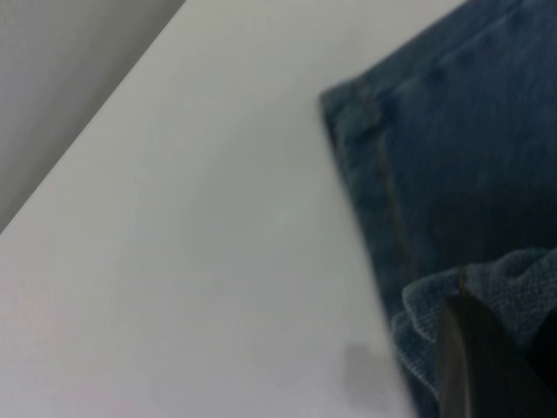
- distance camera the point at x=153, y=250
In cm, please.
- Approx. 25.1 cm.
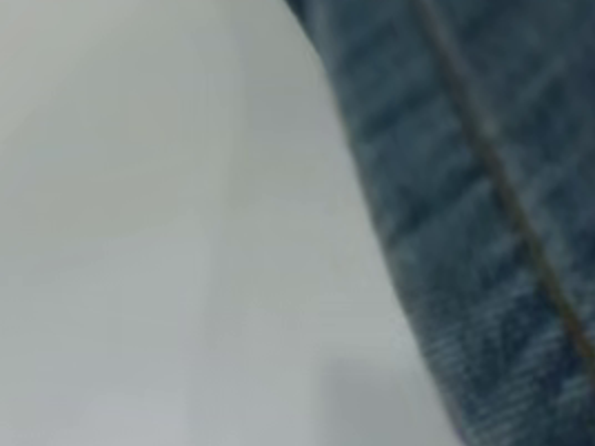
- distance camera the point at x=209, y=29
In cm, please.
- Approx. 24.7 cm.
